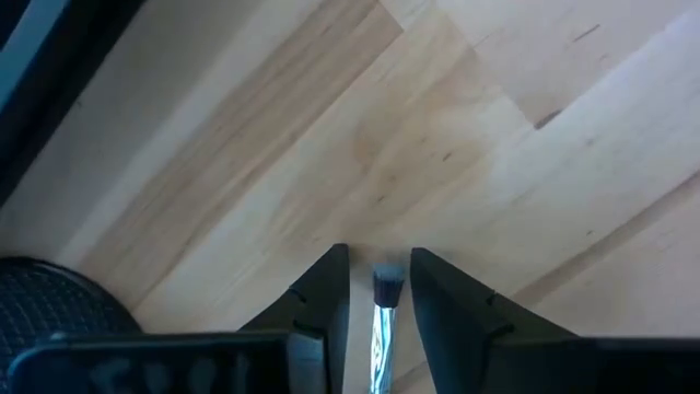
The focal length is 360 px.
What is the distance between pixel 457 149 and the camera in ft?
0.28

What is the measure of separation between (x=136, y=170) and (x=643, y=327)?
14.7 centimetres

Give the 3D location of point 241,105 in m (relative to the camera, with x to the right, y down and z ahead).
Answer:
(-0.027, -0.023, 0.087)

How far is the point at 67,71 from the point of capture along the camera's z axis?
0.281 ft

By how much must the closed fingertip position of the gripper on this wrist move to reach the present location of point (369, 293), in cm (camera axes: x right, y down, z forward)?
(-0.6, 0.8, -0.8)

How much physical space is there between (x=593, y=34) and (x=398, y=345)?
9.4cm

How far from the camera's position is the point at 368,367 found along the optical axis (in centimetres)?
11.0

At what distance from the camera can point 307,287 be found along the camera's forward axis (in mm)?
77

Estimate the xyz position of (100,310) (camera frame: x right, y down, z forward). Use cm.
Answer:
(-7.7, 3.3, 10.7)

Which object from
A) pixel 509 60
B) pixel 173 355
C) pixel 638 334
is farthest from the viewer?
pixel 638 334

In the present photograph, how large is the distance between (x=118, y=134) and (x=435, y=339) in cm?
9.5

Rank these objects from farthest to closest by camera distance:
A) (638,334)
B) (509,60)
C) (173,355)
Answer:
(638,334), (509,60), (173,355)

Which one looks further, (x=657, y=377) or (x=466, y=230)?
(x=466, y=230)

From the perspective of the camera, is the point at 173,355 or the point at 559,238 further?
the point at 559,238

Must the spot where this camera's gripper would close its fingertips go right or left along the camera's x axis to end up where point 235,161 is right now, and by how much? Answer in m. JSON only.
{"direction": "left", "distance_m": 0.040}

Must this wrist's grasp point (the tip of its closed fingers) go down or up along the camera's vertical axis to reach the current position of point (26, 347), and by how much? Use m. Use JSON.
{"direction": "down", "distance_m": 0.026}

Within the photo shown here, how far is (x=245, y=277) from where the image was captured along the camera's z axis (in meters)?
0.10

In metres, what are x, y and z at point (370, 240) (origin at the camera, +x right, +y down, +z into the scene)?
(0.005, 0.011, 0.096)

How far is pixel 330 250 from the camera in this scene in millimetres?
98

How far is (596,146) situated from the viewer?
0.08 m

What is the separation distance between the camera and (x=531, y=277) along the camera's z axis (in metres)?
0.10

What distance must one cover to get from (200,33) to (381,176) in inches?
2.14

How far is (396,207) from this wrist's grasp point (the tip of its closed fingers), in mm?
24

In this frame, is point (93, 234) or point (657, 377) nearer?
point (657, 377)

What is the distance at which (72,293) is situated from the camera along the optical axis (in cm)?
10.6

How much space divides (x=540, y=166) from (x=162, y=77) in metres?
0.10

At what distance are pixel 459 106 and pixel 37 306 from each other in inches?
5.29
